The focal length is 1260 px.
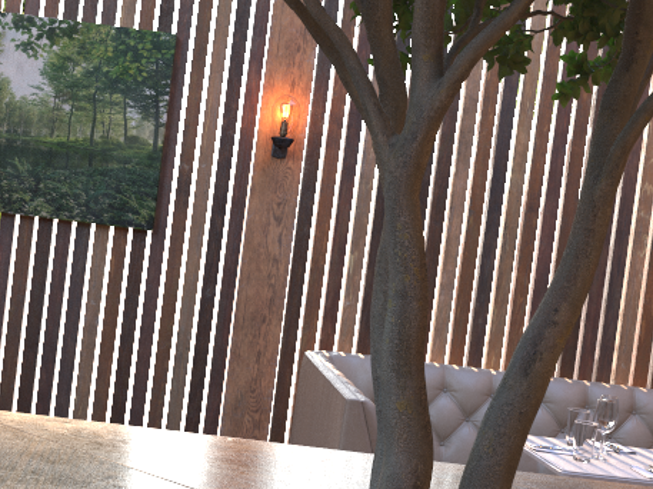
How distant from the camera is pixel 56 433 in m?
2.58

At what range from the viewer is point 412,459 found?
6.15 ft

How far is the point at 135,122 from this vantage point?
628cm

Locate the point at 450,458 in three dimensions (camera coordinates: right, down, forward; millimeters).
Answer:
(603, 1046, 6276)

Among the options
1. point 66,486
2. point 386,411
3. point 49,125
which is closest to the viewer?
point 386,411

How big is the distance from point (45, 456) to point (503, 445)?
90cm

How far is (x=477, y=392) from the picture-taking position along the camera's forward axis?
637 centimetres

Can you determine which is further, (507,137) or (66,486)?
(507,137)

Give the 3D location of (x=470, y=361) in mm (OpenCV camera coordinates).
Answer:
(735, 599, 6604)

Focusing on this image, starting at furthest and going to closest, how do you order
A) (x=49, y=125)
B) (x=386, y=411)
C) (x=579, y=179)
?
(x=579, y=179)
(x=49, y=125)
(x=386, y=411)

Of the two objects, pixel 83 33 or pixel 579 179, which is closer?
pixel 83 33

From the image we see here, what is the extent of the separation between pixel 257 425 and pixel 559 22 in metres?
4.12

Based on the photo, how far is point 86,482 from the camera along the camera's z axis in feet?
7.17

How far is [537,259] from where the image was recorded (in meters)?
6.63

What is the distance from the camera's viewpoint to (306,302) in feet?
21.3

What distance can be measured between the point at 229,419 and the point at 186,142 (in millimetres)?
1431

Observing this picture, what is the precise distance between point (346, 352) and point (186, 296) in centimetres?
87

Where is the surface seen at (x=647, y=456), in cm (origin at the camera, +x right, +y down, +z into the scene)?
(137, 91, 556)

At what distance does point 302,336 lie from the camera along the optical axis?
6.49m

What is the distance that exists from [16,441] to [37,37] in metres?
4.10

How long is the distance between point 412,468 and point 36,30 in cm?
481

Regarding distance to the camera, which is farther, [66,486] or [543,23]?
[543,23]

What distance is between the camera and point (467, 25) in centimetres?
240
